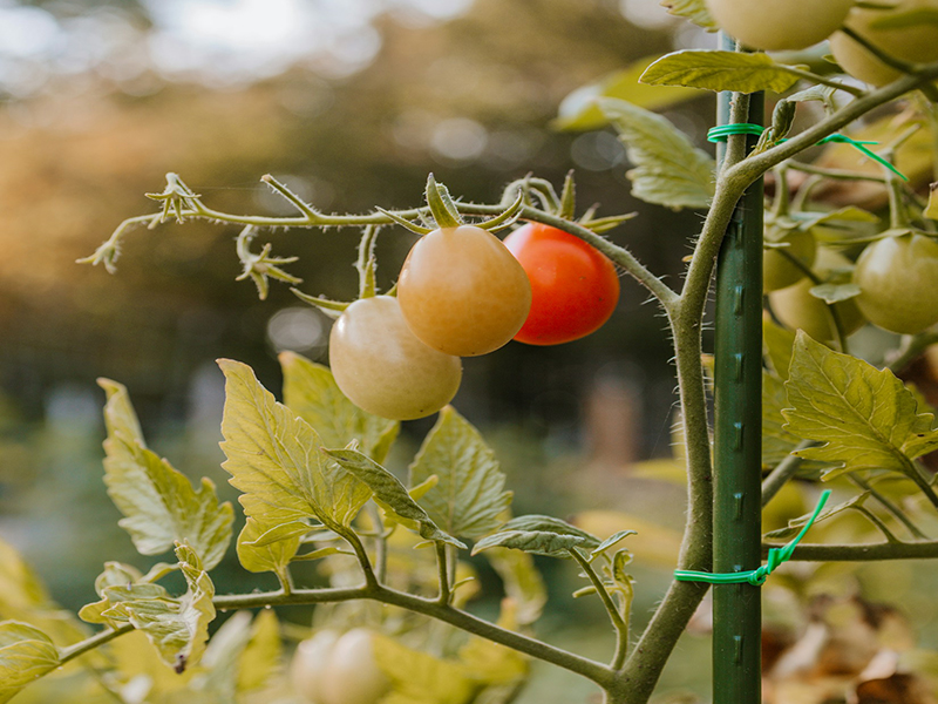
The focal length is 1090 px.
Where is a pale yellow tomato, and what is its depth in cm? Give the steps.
Location: (463, 291)
Opposite edges: (410, 250), (516, 332)
Apparent size = √((516 - 410)² + (332 - 250)²) = 134 px
True size ≈ 2.9 cm
Distance from the camera = focal length · true size / apparent size = 1090 · 2.9 / 134 = 23.6 cm
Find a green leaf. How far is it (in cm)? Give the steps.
Location: (157, 489)
Opposite edges: (99, 379), (213, 564)
Apparent size = √((213 - 99)² + (564 - 379)²) = 217 px
True size ≈ 5.8 cm
Distance from the camera = focal length · true size / apparent size = 1090 · 5.8 / 217 = 29.1 cm
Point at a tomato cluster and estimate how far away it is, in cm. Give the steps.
Location: (466, 313)
Opposite edges: (334, 372), (602, 255)
Apparent size = √((602 - 334)² + (372 - 255)²) = 292 px
True size ≈ 6.9 cm
Distance from the camera = focal length · true size / apparent size = 1090 · 6.9 / 292 = 25.8 cm
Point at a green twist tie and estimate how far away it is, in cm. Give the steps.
Location: (759, 129)
Opposite edges: (714, 127), (904, 174)
Apparent size = √((904 - 714)² + (174 - 127)²) = 196 px
True size ≈ 4.4 cm
Distance from the camera = focal length · true size / apparent size = 1090 · 4.4 / 196 = 24.5 cm
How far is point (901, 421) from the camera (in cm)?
24.1
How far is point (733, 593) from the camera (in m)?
0.244
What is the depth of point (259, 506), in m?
0.238
